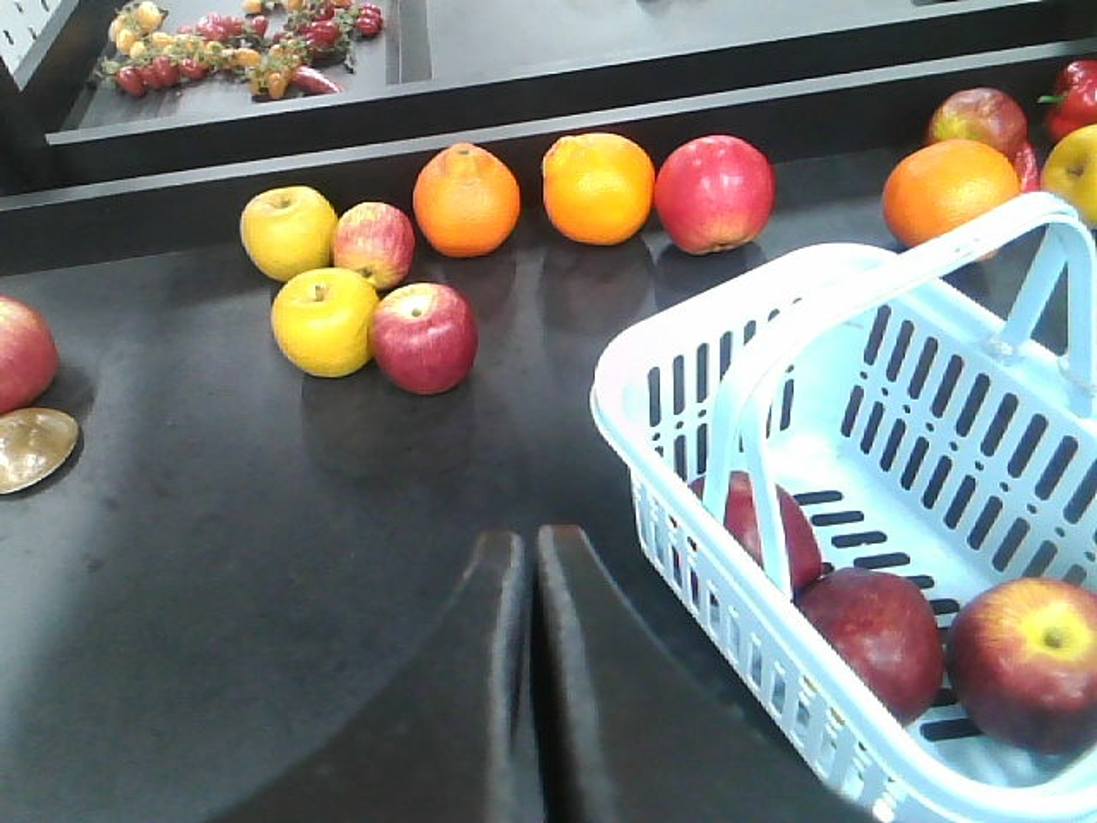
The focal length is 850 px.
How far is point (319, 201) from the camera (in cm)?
71.4
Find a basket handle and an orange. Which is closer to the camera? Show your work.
Basket handle: at (751, 381), depth ≈ 30.1 cm
Orange: at (600, 175), depth ≈ 67.7 cm
Comparison: 30.1 < 67.7
Answer: basket handle
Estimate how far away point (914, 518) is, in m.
0.505
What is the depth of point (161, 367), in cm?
67.5
